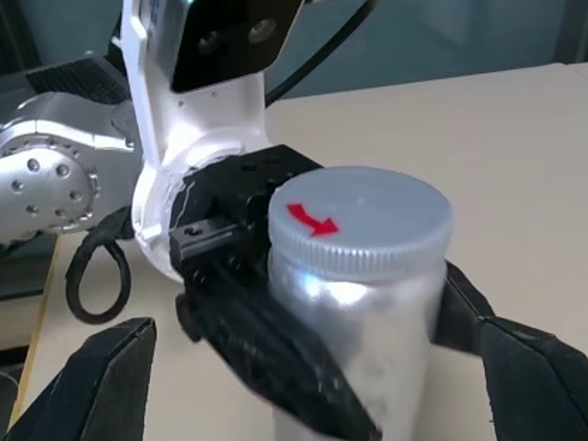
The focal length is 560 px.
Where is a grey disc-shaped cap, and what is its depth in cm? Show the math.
Location: (315, 214)
Edge pixels: (269, 224), (451, 224)
Size in the image = 451 - 269 = 182 px
Actual size: about 4.6 cm
Depth = focal length * actual size / size in the image = 560 * 4.6 / 182 = 14.2 cm
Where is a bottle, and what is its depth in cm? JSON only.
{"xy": [362, 280], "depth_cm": 13.4}
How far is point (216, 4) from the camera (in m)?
0.146
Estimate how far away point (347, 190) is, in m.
0.152
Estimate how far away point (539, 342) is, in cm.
10.2
